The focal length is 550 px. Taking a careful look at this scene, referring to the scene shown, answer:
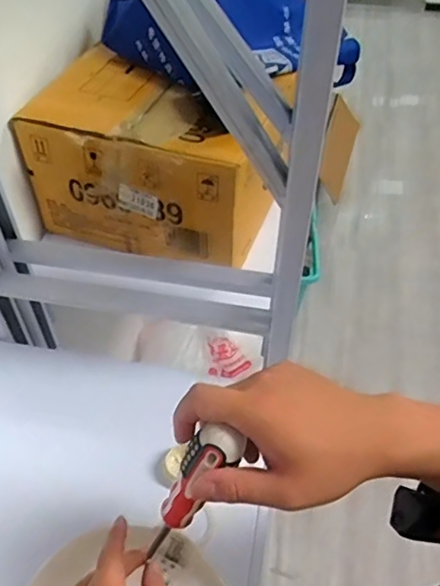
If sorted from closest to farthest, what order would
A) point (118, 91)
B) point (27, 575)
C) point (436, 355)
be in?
point (27, 575) → point (118, 91) → point (436, 355)

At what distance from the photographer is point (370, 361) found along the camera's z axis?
75.54 inches

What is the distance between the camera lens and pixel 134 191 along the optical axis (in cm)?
73.6

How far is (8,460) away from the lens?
2.129 feet

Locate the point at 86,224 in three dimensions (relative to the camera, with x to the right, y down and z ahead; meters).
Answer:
(-0.202, -0.104, 0.826)

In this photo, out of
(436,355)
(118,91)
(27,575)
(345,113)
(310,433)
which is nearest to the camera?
(310,433)

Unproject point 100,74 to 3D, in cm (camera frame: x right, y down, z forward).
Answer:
(-18.1, -32.9, 82.6)

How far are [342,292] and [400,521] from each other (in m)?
1.481

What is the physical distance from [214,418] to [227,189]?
40.3 centimetres

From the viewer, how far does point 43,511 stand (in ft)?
2.086

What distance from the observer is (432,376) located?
1916 millimetres

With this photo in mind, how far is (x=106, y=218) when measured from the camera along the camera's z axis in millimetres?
797

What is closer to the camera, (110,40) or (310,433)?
(310,433)

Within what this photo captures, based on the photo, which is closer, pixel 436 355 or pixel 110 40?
pixel 110 40

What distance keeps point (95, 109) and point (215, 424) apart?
0.561 meters

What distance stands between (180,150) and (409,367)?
147.1 centimetres

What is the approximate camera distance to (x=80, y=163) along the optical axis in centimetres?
74.2

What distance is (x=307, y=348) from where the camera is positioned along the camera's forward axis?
1.942 m

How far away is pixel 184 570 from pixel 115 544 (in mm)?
112

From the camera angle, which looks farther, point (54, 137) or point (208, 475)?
point (54, 137)

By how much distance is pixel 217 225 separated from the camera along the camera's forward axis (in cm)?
73.5

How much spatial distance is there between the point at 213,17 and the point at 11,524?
0.571 metres

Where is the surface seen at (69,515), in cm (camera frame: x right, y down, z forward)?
(-17.6, 26.1, 64.0)
